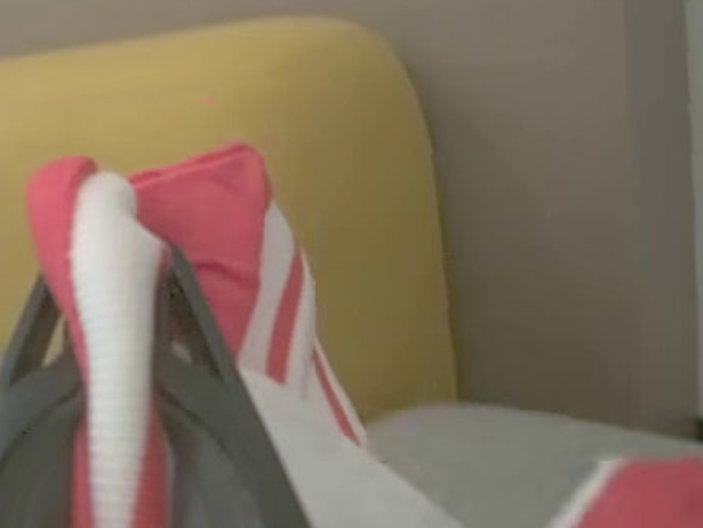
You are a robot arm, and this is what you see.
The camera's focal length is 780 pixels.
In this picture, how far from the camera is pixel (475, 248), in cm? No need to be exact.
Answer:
That's 95 centimeters.
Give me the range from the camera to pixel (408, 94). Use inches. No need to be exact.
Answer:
Around 33 inches.
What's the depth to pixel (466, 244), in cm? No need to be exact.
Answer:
Approximately 95 centimeters.
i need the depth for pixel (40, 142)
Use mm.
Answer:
804 millimeters or so.
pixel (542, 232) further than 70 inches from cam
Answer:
nope
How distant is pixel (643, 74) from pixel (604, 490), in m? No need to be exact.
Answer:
0.47 meters
